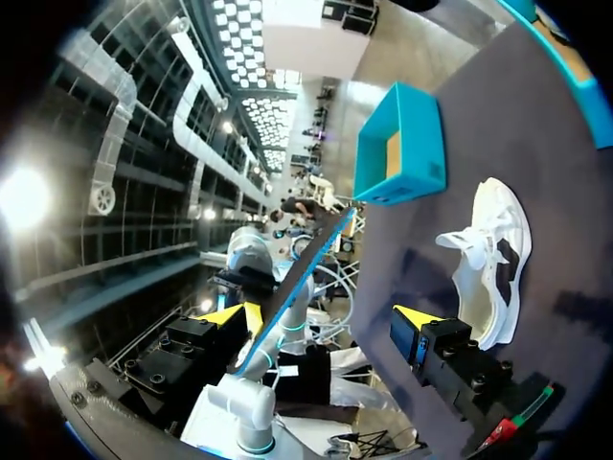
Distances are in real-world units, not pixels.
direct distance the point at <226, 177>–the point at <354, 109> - 517.3cm
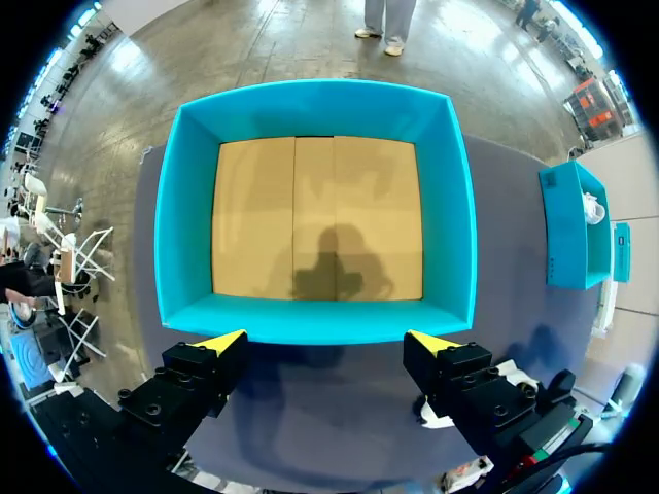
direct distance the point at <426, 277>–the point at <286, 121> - 33.1cm
